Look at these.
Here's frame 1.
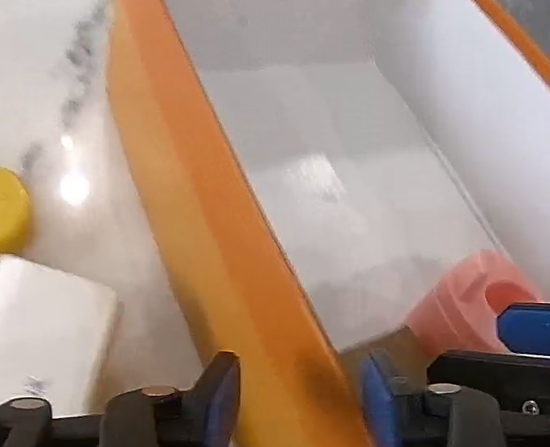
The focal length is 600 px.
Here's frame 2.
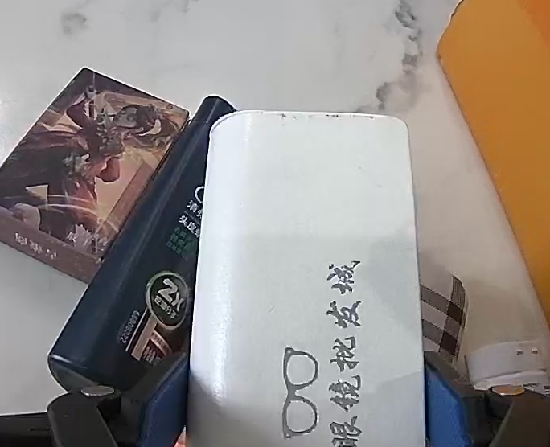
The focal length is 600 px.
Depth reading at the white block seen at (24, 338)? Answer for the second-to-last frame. 0.205 metres
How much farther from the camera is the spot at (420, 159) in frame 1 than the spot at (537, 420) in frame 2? 0.317 metres
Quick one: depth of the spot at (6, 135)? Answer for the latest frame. 0.254 metres
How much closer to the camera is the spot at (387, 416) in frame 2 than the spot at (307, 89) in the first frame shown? 0.287 metres
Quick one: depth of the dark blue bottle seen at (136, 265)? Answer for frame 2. 0.200 metres
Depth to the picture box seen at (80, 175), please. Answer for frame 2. 0.226 metres
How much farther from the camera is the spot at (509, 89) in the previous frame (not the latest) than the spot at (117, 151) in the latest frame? 0.095 metres
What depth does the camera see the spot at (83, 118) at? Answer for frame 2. 0.242 metres
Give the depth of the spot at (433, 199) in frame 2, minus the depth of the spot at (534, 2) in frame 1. -1.339 metres
